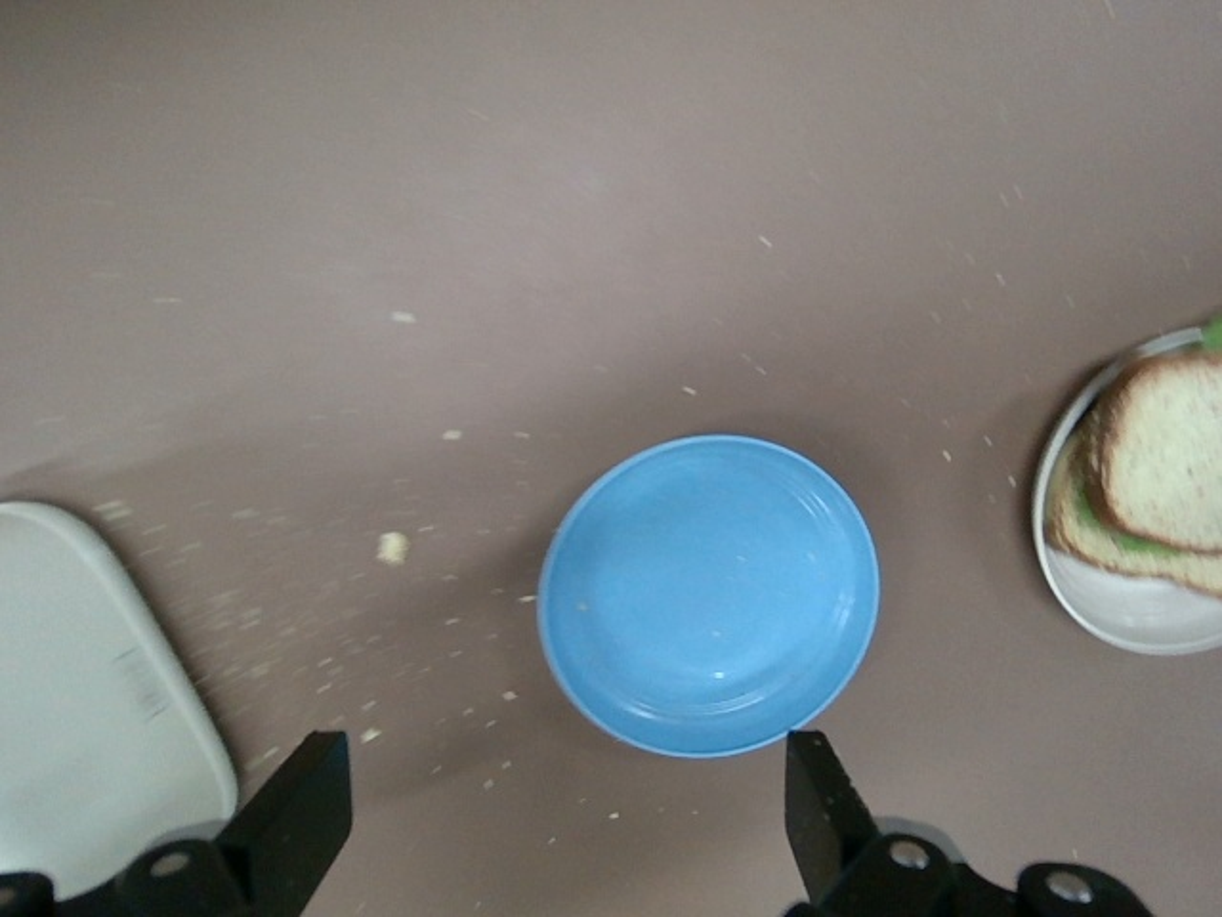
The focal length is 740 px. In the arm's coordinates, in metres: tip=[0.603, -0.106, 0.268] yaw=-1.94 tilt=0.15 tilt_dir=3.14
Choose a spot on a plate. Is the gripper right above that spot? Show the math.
Plate: pixel (711, 583)
Where the gripper would land: (572, 467)
Error right in the image ≈ 0.081 m
Error up in the image ≈ -0.074 m
Image right, in the arm's axes = (cos(yaw), sin(yaw)) = (cos(-1.94), sin(-1.94)) = (-0.361, -0.933)
Image up, in the arm's axes = (-sin(yaw), cos(yaw)) = (0.933, -0.361)
Move = error right * image right + error up * image up = 0.081 * (-0.361, -0.933) + (-0.074) * (0.933, -0.361) = (-0.098, -0.049) m
Target = tip + move = (0.603, -0.106) + (-0.098, -0.049) = (0.505, -0.155) m
Distance to move = sqrt((-0.098)^2 + (-0.049)^2) = 0.110 m
Lined up (within 0.02 m)? 0.110 >= 0.02, so no
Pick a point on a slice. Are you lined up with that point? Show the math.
Slice: pixel (1156, 425)
Where the gripper would land: (572, 467)
Error right in the image ≈ 0.314 m
Error up in the image ≈ 0.023 m
Image right, in the arm's axes = (cos(yaw), sin(yaw)) = (cos(-1.94), sin(-1.94)) = (-0.361, -0.933)
Image up, in the arm's axes = (-sin(yaw), cos(yaw)) = (0.933, -0.361)
Move = error right * image right + error up * image up = 0.314 * (-0.361, -0.933) + 0.023 * (0.933, -0.361) = (-0.092, -0.301) m
Target = tip + move = (0.603, -0.106) + (-0.092, -0.301) = (0.511, -0.407) m
Distance to move = sqrt((-0.092)^2 + (-0.301)^2) = 0.315 m
Lined up (within 0.02 m)? 0.315 >= 0.02, so no
